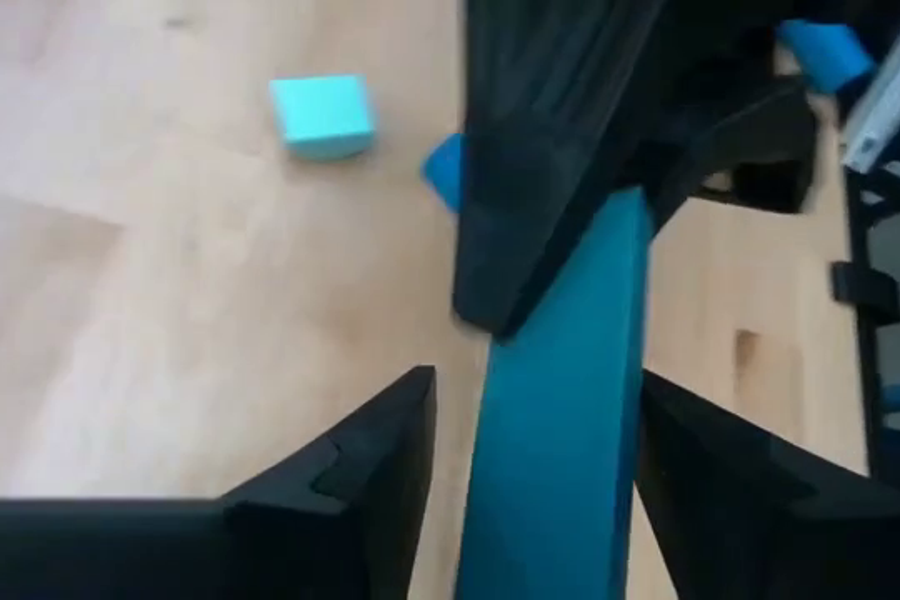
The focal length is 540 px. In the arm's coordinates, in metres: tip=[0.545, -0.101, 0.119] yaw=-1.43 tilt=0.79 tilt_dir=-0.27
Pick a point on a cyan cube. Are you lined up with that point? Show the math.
Cyan cube: pixel (322, 115)
Going straight down, the gripper lands at: (527, 400)
Offset right in the image ≈ -0.042 m
Offset up in the image ≈ 0.128 m
Image right, in the arm's axes = (cos(yaw), sin(yaw)) = (cos(-1.43), sin(-1.43)) = (0.140, -0.990)
Image up, in the arm's axes = (-sin(yaw), cos(yaw)) = (0.990, 0.140)
Move = offset right × image right + offset up × image up = -0.042 × (0.140, -0.990) + 0.128 × (0.990, 0.140) = (0.121, 0.059) m
Goal = tip + move = (0.545, -0.101) + (0.121, 0.059) = (0.666, -0.042) m
Distance to move = √(0.121² + 0.059²) = 0.135 m
Lined up (within 0.02 m)? 0.135 ≥ 0.02, so no
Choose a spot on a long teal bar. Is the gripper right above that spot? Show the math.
Long teal bar: pixel (555, 415)
Going straight down, the gripper lands at: (527, 400)
Offset right in the image ≈ -0.007 m (measured in the arm's xy plane; from this camera angle, the point appears right of the landing spot)
Offset up in the image ≈ -0.007 m
Image right, in the arm's axes = (cos(yaw), sin(yaw)) = (cos(-1.43), sin(-1.43)) = (0.140, -0.990)
Image up, in the arm's axes = (-sin(yaw), cos(yaw)) = (0.990, 0.140)
Move = offset right × image right + offset up × image up = -0.007 × (0.140, -0.990) + (-0.007) × (0.990, 0.140) = (-0.008, 0.006) m
Goal = tip + move = (0.545, -0.101) + (-0.008, 0.006) = (0.537, -0.095) m
Distance to move = √((-0.008)² + 0.006²) = 0.010 m
Lined up (within 0.02 m)? 0.010 < 0.02, so yes
